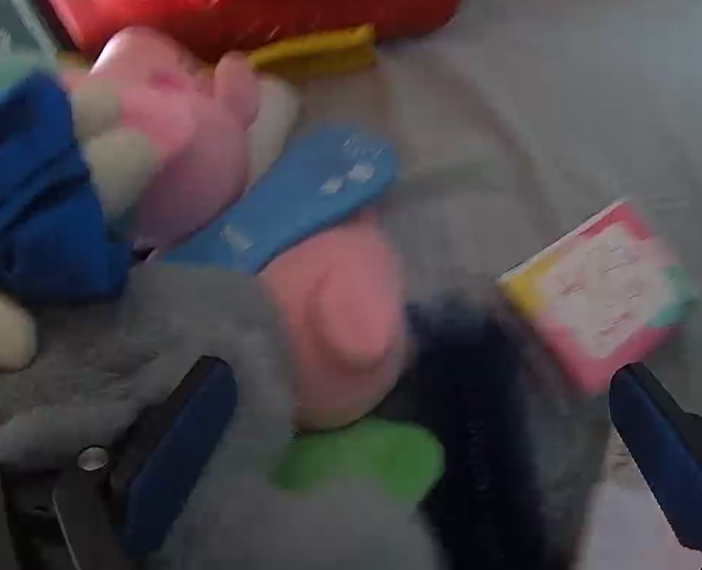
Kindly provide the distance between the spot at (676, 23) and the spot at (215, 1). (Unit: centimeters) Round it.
39 cm

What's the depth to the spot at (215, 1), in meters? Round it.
0.21 m

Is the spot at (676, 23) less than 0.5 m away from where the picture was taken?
yes

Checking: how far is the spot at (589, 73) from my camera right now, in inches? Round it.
11 in

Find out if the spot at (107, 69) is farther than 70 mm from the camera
yes

